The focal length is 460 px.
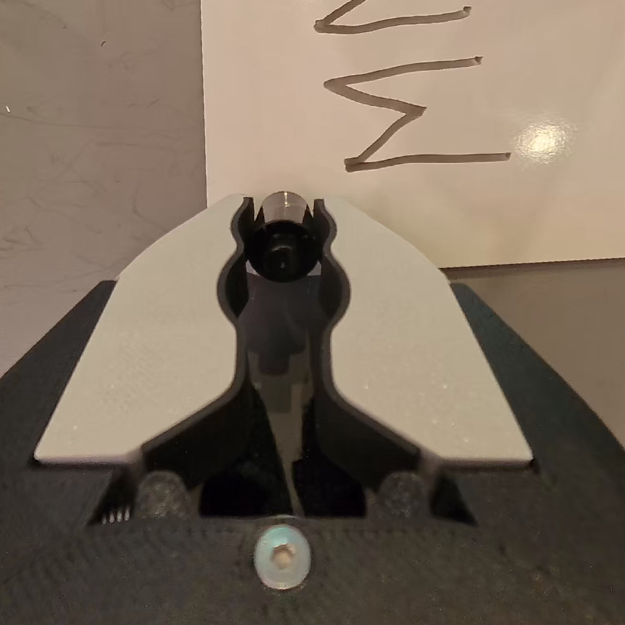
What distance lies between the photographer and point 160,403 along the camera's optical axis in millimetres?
71

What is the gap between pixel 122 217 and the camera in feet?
0.462

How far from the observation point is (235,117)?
5.61 inches

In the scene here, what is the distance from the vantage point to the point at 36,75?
0.453ft

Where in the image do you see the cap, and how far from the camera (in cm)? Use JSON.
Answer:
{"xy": [280, 240], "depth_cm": 11.4}

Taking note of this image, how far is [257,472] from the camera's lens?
0.143 meters

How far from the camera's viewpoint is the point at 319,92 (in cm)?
14.4

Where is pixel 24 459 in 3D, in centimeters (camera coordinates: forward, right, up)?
(6.4, -3.9, -1.9)

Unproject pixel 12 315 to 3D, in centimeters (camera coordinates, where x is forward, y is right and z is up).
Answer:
(13.9, -9.3, 0.0)

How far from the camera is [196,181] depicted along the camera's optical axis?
0.466ft

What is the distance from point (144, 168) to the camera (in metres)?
0.141

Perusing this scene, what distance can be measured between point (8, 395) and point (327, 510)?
9.9cm
